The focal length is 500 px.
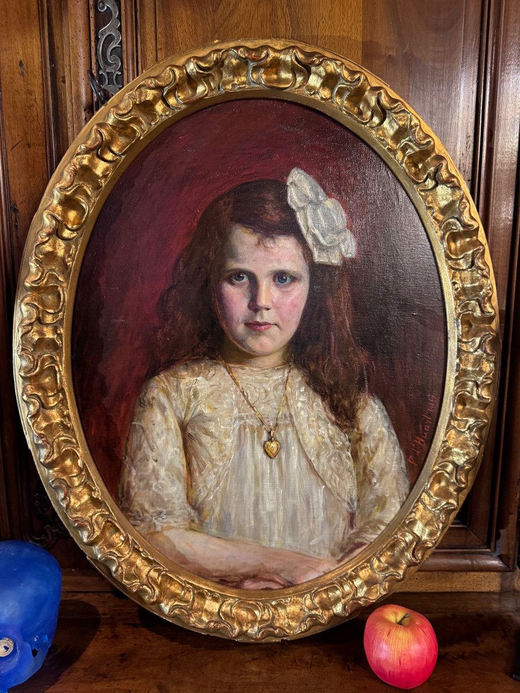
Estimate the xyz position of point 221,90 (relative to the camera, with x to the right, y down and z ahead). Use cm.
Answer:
(-6, -41, 80)

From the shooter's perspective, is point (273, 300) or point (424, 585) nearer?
point (273, 300)

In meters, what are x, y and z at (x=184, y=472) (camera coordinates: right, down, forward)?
(-0.13, 0.22, 0.85)

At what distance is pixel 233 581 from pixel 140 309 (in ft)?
1.60

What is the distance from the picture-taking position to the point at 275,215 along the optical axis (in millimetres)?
826

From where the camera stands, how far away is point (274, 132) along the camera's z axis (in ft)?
2.68

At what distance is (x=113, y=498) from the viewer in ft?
2.76

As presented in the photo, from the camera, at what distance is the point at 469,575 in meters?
1.00

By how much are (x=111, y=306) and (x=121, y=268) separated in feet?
0.22

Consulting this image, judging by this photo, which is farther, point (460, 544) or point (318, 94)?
point (460, 544)

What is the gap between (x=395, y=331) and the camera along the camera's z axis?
0.86 meters

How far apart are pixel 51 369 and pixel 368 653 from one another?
681 mm

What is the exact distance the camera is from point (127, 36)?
871 millimetres

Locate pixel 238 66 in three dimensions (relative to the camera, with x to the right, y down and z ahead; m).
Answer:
(-0.03, -0.44, 0.79)

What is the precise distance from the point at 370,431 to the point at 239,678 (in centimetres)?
45

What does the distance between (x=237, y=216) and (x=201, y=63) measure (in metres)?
0.24

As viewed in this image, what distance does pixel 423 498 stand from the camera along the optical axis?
2.81 ft

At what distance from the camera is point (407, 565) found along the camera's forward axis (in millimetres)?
845

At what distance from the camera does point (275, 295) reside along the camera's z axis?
2.73ft

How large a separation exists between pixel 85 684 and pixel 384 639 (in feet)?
1.56
